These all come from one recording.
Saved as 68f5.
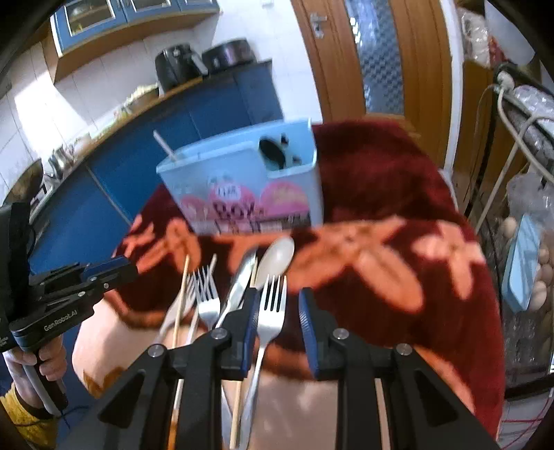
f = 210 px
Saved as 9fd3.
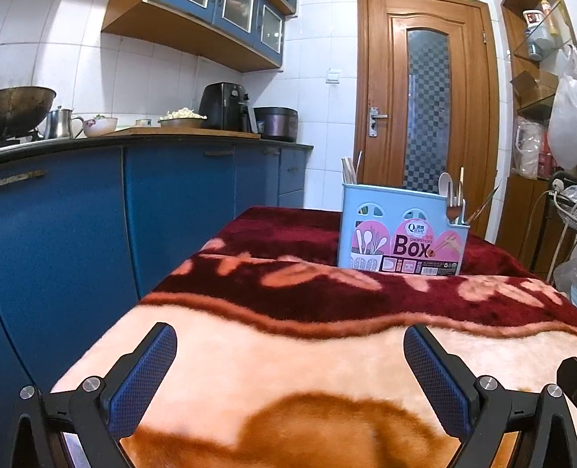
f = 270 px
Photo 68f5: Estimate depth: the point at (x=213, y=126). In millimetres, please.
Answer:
864
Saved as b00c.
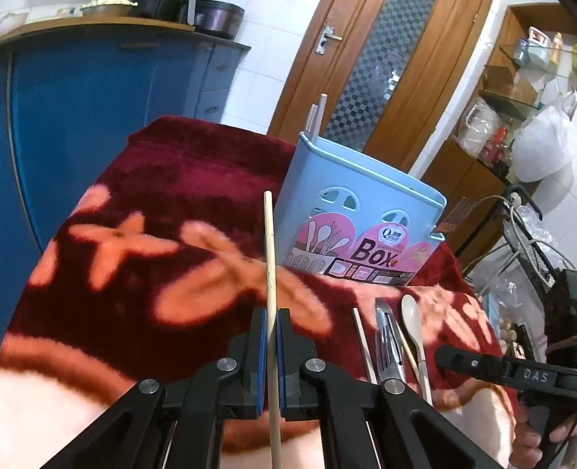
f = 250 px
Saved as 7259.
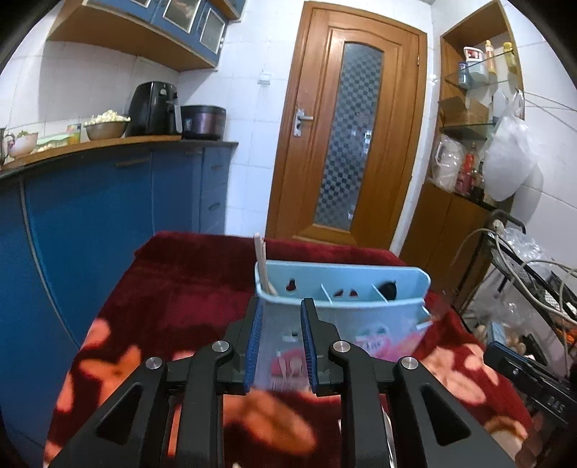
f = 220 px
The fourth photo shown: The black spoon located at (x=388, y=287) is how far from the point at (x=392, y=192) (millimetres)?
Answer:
1274
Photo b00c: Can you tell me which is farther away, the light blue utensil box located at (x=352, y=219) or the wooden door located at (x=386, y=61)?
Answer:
wooden door
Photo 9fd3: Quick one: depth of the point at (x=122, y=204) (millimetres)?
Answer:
551
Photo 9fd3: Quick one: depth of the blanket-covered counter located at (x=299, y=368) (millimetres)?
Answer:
176
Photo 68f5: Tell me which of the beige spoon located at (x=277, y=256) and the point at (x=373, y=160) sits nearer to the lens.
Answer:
beige spoon located at (x=277, y=256)
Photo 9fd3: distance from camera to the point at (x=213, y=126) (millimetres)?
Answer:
1153
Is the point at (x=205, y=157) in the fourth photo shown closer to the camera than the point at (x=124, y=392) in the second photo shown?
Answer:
no
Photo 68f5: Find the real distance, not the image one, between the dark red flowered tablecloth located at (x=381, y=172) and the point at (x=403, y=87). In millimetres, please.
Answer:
1145
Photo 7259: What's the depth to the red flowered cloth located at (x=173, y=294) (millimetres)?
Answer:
273
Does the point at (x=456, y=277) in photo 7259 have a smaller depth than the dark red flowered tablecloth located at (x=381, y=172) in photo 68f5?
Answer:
no
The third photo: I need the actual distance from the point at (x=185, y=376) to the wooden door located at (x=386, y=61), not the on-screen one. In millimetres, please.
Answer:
1511
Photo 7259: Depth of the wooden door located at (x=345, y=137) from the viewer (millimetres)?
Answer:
1200
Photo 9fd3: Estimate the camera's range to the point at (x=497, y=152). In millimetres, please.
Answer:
1162
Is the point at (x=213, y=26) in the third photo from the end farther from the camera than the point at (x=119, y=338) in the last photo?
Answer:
yes
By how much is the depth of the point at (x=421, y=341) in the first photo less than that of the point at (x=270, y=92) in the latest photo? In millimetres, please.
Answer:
1003
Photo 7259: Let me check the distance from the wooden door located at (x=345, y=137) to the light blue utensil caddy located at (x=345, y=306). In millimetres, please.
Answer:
1310
